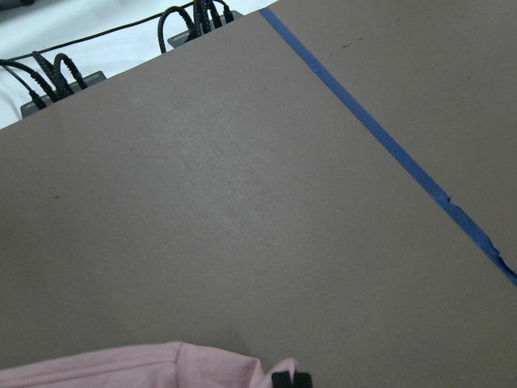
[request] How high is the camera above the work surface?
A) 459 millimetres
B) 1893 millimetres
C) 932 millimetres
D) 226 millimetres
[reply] D
